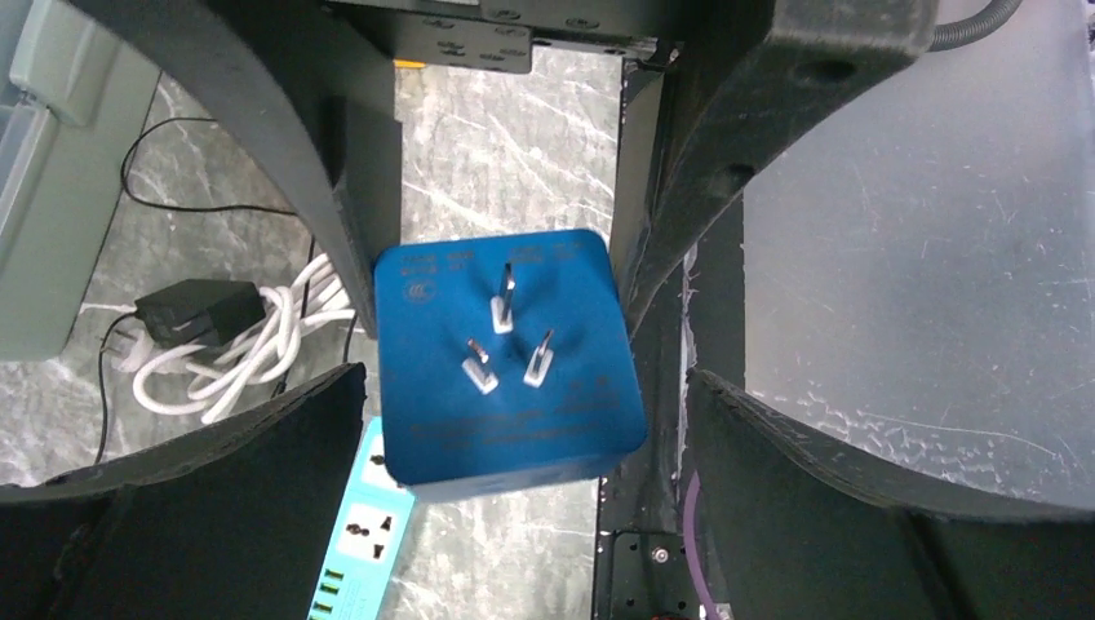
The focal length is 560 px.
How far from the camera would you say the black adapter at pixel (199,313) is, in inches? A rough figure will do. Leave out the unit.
15

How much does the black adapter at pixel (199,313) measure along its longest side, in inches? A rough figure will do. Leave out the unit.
3

